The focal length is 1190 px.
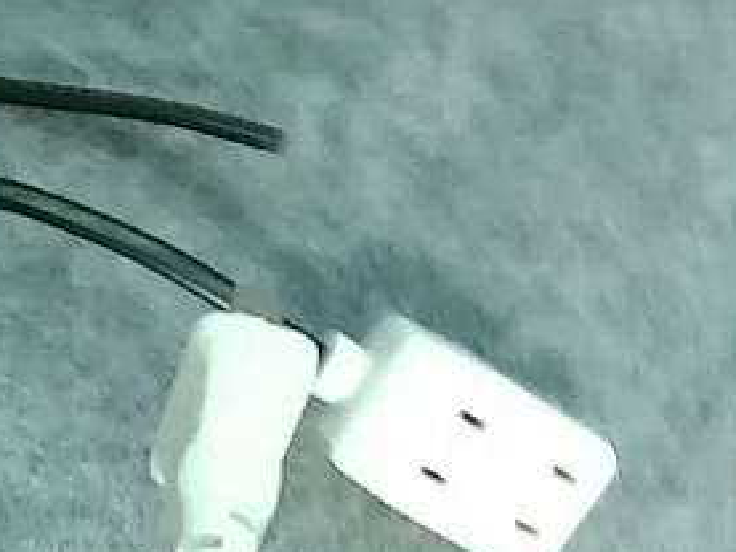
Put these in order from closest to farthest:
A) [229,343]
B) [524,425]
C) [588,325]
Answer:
[229,343] < [524,425] < [588,325]

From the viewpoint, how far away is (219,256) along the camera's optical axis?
0.728 feet

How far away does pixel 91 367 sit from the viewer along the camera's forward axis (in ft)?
0.734

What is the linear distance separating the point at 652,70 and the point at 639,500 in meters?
0.082

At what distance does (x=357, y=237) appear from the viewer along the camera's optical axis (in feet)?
0.732

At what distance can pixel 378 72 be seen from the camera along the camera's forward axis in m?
0.219

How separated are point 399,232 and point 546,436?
4.6 cm

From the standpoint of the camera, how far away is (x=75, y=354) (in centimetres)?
22.3

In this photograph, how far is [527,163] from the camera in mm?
223

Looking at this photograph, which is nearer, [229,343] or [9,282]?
[229,343]

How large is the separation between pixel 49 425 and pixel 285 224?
60 mm

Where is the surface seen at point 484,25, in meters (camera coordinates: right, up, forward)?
(0.021, 0.044, 0.219)

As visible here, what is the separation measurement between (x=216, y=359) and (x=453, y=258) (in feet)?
0.348

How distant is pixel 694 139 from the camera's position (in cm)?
22.5

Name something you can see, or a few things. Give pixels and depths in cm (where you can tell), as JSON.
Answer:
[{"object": "white plug", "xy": [229, 431]}, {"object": "socket block", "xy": [474, 449], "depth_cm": 20.8}]

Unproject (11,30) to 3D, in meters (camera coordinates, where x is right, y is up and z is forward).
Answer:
(-0.063, 0.043, 0.213)

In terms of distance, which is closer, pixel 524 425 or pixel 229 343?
pixel 229 343

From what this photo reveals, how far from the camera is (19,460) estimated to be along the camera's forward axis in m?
0.225
